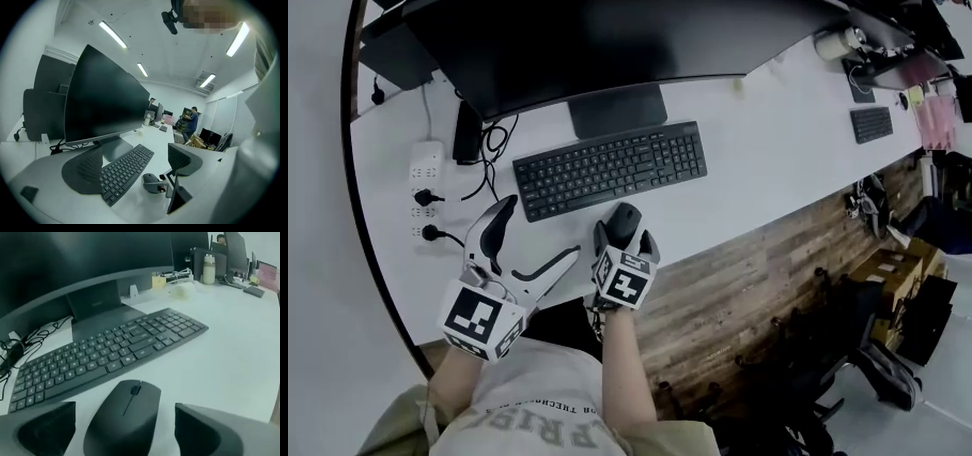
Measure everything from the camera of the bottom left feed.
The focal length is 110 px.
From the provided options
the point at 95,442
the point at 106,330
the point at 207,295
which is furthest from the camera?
the point at 207,295

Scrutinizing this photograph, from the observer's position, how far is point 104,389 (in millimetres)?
140

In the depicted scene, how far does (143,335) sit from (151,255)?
257 mm

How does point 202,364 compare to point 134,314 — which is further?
point 134,314

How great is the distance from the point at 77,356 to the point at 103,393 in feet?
0.29

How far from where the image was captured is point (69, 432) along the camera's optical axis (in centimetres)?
5.5

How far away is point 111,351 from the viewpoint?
18.4 cm

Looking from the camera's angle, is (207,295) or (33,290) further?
(207,295)

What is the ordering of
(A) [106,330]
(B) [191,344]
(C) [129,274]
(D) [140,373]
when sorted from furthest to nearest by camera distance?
1. (C) [129,274]
2. (A) [106,330]
3. (B) [191,344]
4. (D) [140,373]

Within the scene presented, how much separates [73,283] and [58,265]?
55 millimetres

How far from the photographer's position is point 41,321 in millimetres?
344

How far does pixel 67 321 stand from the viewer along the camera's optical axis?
0.37 m

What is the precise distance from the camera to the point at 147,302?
1.398 feet

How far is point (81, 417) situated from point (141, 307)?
0.37 meters

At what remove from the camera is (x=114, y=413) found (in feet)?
0.31

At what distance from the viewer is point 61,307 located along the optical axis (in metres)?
0.37

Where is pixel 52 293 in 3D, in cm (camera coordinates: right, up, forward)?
(-19.7, 12.1, 19.6)

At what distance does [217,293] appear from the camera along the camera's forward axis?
1.659ft

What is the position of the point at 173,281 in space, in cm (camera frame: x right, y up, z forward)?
(23.6, 42.0, 69.6)

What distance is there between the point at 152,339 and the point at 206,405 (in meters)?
0.14

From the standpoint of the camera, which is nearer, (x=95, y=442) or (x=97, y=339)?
(x=95, y=442)

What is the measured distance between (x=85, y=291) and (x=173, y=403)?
359mm

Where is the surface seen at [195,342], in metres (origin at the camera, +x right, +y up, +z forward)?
(0.108, 0.004, 0.208)
